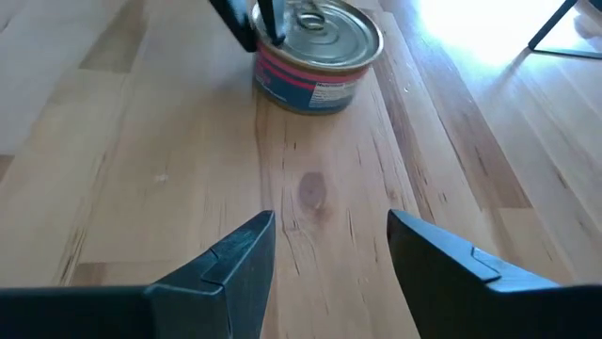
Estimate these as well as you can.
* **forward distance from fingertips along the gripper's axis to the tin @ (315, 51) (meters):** 0.110
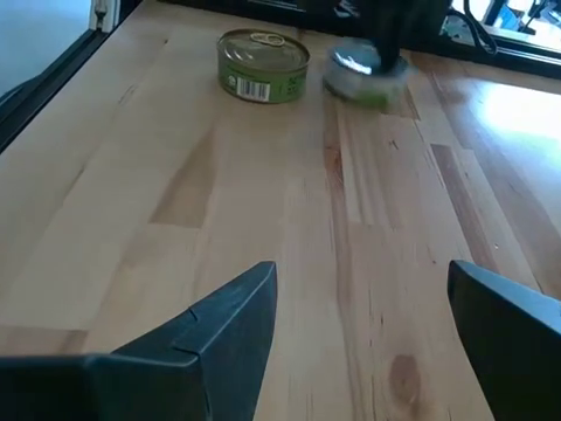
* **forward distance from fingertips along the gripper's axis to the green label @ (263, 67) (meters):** 0.256
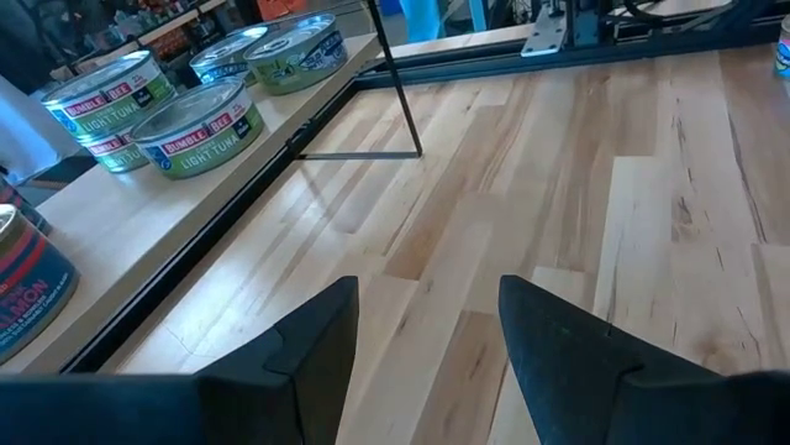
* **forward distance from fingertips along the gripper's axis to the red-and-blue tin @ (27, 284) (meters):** 0.065
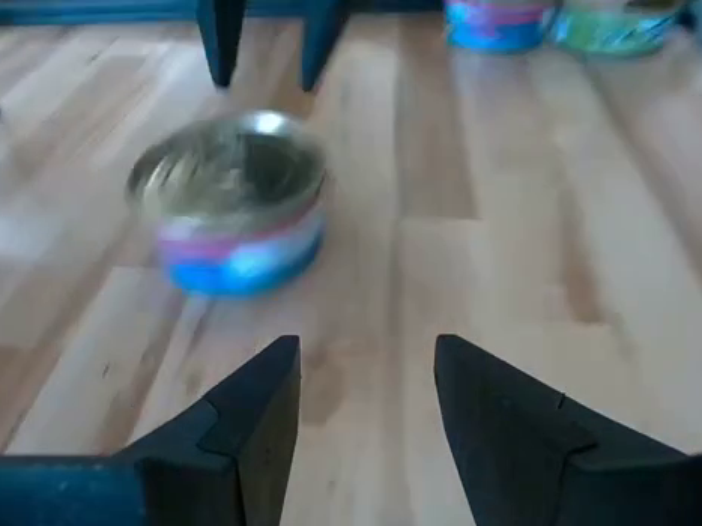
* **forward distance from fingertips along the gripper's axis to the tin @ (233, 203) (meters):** 0.095
